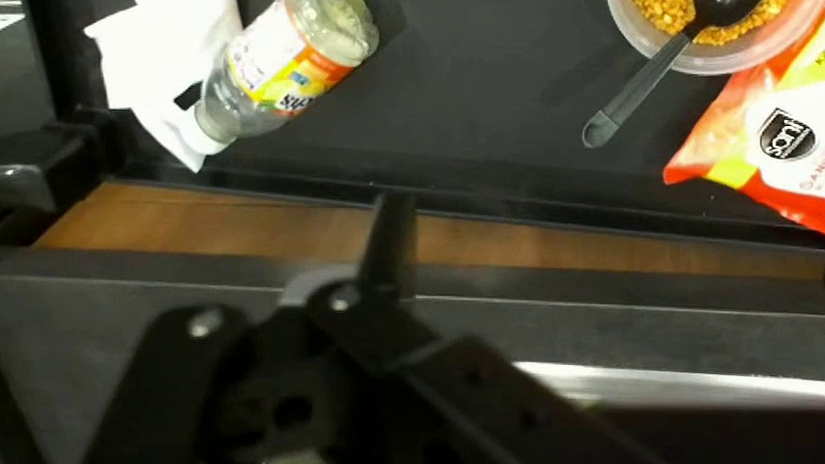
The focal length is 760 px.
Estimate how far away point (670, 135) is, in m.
0.49
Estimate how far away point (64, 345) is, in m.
0.62
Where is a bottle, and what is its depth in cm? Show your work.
Pixel: (313, 37)
Edge pixels: (241, 34), (307, 106)
Size in pixels = √((307 − 241)² + (106 − 34)²) = 98 px
Real size ≈ 5.8 cm
Distance = focal length × real size / size in pixels = 760 × 5.8 / 98 = 45.0 cm
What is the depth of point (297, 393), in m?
0.11
